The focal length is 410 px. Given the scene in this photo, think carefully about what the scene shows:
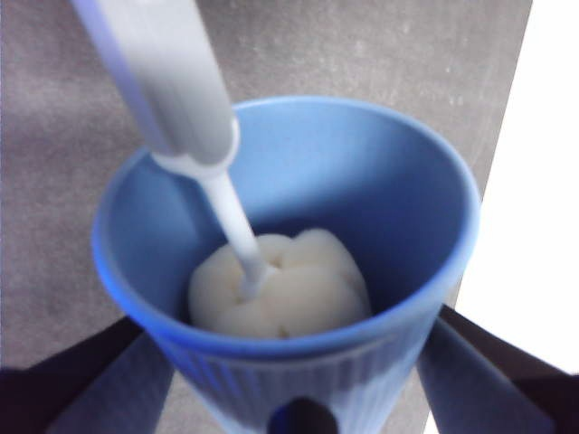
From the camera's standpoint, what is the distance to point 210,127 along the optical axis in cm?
8.1

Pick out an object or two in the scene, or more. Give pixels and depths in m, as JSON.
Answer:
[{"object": "cup", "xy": [362, 172], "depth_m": 0.121}]

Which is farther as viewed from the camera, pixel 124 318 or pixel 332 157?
pixel 332 157

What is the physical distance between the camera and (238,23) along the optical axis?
219 millimetres

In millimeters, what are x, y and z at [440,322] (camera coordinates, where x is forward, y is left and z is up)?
(96, -33, -25)

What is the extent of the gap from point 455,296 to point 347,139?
71.2cm

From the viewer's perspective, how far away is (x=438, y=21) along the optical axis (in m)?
0.390

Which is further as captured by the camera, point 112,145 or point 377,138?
point 112,145

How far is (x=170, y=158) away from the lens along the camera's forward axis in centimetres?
8.3

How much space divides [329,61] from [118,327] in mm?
245

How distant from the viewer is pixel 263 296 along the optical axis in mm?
108

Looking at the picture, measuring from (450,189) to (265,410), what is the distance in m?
0.061

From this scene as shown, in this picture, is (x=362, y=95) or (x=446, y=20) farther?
(x=446, y=20)

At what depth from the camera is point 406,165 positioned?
108 mm

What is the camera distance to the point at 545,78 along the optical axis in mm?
600

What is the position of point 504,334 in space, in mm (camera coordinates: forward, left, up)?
(711, -360, -207)

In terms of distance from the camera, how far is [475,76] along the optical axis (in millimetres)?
506

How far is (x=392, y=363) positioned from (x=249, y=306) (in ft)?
0.138
